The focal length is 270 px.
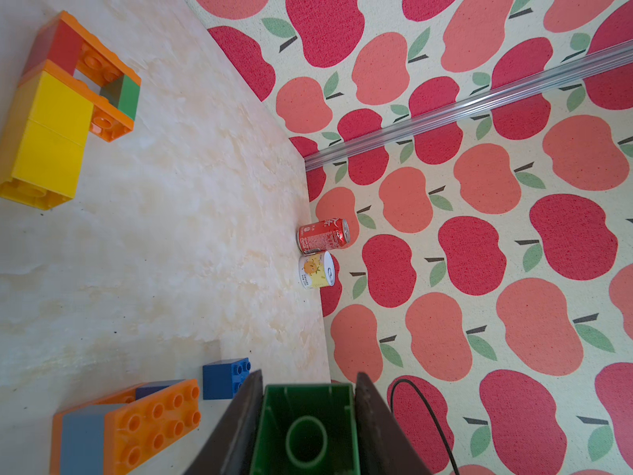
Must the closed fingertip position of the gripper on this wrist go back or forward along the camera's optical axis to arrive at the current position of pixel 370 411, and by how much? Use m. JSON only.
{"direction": "back", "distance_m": 0.021}

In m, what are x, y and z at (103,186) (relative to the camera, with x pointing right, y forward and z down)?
(-0.186, 0.224, -0.042)

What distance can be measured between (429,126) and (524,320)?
528mm

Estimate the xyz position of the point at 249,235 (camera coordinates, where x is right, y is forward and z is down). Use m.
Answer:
(-0.112, 0.433, -0.004)

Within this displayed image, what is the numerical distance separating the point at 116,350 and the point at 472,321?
69.8cm

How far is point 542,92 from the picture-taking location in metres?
0.716

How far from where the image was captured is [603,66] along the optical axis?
2.201ft

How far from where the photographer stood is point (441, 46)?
59.7cm

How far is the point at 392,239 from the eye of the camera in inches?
29.80

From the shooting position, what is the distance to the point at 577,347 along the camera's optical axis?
57.7 cm

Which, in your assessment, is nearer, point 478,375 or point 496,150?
point 478,375

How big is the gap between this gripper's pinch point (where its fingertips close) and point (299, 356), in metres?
0.460

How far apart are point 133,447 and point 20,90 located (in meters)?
0.233

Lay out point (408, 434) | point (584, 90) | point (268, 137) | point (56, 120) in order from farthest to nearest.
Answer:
point (584, 90)
point (408, 434)
point (268, 137)
point (56, 120)

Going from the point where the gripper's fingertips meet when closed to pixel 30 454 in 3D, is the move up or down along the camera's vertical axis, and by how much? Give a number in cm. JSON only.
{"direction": "down", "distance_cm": 7.2}

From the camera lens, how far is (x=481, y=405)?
23.93 inches

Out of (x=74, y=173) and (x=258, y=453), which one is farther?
(x=74, y=173)

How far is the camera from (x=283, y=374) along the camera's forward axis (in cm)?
45.2

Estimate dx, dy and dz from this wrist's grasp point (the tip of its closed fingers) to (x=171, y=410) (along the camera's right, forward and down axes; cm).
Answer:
(-9.6, 8.4, 6.2)

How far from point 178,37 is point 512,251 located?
30.87 inches

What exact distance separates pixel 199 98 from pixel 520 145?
77.2cm

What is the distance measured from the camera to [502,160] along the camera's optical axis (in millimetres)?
709

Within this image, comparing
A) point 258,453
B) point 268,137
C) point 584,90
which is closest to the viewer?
point 258,453

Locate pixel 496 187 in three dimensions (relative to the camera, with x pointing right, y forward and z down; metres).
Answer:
(0.463, 0.700, -0.123)

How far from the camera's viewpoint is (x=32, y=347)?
16.3 cm

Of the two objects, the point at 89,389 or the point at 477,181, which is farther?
the point at 477,181

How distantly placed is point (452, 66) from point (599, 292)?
57.2cm
